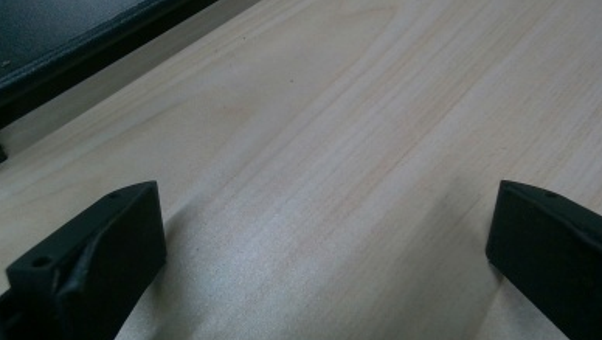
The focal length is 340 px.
Depth reading at the surface at x=318, y=44? Give it in cm. Tell me briefly.
Looks like 14.3 cm.
What depth does the camera see the surface at x=436, y=258 at? Give it in cm. Tell me briefly.
Estimated at 9.9 cm.
How far is the surface at x=436, y=258 located from the surface at x=55, y=65? Give it in cm. Tell me briefly.
Just about 13.1 cm.
Tell me how far into the scene the surface at x=55, y=65 sits, measured from the camera. Give it in cm. Tell me briefly.
Roughly 10.3 cm from the viewpoint.
